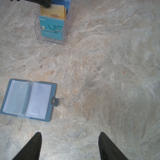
The gripper must shift which way to line up with the small teal-blue folding card holder near x=29, y=99, left or right? Tell me briefly.
Answer: Left, judging by the image.
Given the gripper's current pointing direction, how far ahead of the fingertips is the small teal-blue folding card holder near x=29, y=99? Use centimeters. Tell me briefly.
Answer: About 16.2 cm.
